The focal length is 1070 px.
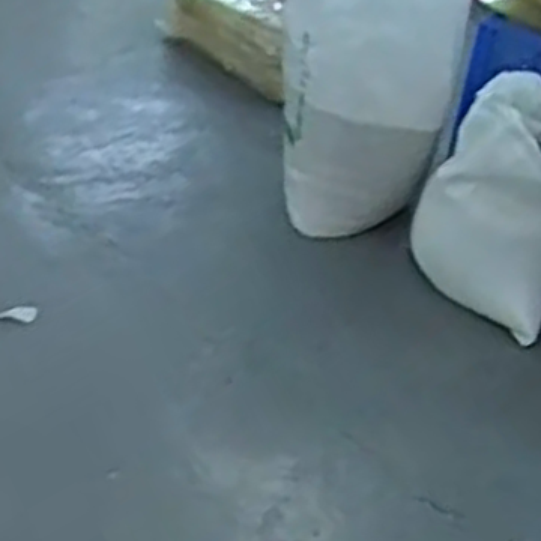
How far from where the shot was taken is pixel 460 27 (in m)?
1.809

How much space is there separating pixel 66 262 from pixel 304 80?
1.739 ft

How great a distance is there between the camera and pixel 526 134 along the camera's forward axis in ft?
5.624

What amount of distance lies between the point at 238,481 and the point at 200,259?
1.366ft

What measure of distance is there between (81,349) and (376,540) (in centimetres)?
56.9

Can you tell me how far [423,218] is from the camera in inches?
74.80

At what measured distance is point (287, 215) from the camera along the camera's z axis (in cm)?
206.1

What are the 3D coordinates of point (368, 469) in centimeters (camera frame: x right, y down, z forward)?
(14.4, 29.2, 157.9)

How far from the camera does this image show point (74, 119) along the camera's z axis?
2292 millimetres

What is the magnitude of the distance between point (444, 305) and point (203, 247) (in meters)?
0.441

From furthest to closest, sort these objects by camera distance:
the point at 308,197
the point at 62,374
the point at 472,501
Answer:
the point at 308,197 → the point at 62,374 → the point at 472,501

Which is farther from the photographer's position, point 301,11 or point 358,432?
point 301,11

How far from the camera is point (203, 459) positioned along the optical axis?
166.5 cm

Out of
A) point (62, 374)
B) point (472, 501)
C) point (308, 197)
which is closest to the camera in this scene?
point (472, 501)

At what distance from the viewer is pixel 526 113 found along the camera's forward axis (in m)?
1.809

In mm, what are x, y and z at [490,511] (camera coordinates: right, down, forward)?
(314, 344, 1544)

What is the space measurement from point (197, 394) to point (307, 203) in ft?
1.535

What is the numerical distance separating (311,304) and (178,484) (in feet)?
1.631

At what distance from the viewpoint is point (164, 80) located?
2583mm

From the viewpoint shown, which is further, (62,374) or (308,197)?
(308,197)

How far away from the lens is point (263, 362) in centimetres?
180.6

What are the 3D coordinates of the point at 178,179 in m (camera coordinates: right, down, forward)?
(-0.185, -0.182, 2.139)
